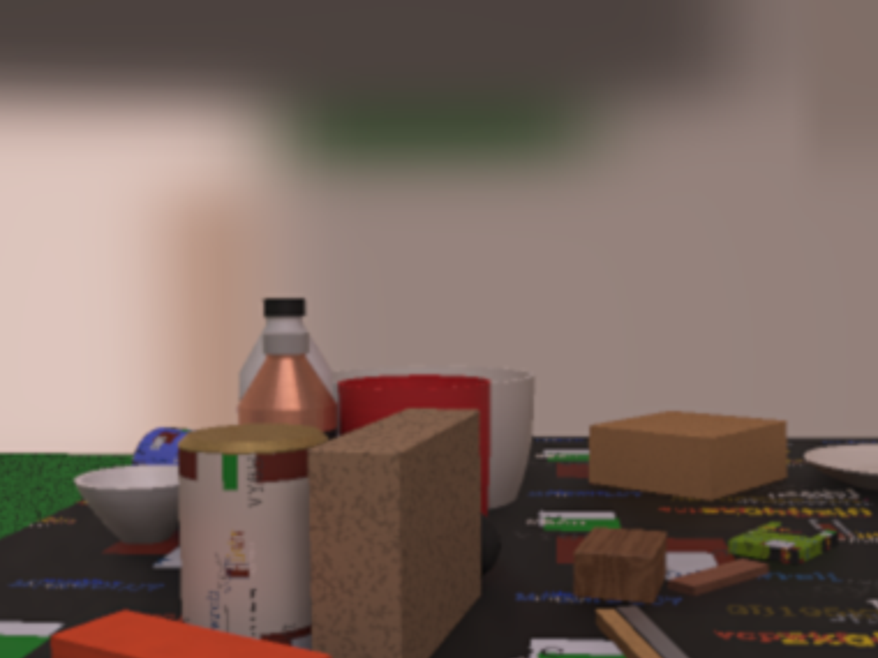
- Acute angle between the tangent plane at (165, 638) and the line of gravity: 90 degrees
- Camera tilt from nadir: 87 degrees
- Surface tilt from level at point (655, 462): 90 degrees
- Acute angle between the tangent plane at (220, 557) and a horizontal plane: 90 degrees
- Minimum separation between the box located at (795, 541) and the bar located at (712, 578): 3 cm
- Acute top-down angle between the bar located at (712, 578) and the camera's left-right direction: 40 degrees
